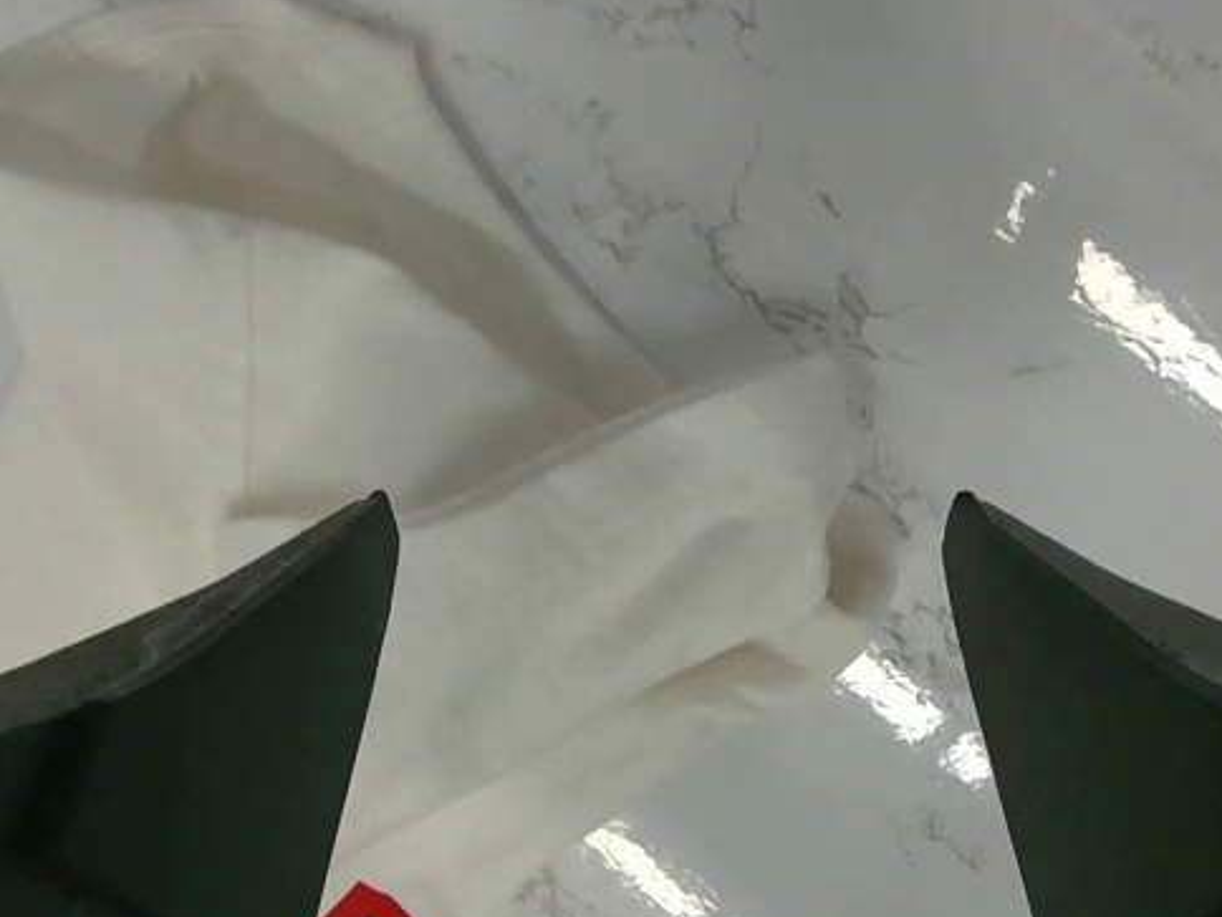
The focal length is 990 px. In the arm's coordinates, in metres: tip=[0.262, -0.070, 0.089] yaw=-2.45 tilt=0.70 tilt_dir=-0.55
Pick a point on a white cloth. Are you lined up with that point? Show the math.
White cloth: at (284, 306)
Spot straight below the gripper: (738, 434)
Offset right in the picture ≈ -0.101 m
Offset up in the picture ≈ 0.024 m
Picture right, in the arm's axes = (cos(yaw), sin(yaw)) = (cos(-2.45), sin(-2.45)) = (-0.770, -0.638)
Picture up, in the arm's axes = (-sin(yaw), cos(yaw)) = (0.638, -0.770)
Move = offset right × picture right + offset up × picture up = -0.101 × (-0.770, -0.638) + 0.024 × (0.638, -0.770) = (0.093, 0.046) m
Goal = tip + move = (0.262, -0.070) + (0.093, 0.046) = (0.355, -0.024) m
Length of the move = √(0.093² + 0.046²) = 0.104 m
Lined up (within 0.02 m)? 0.104 ≥ 0.02, so no
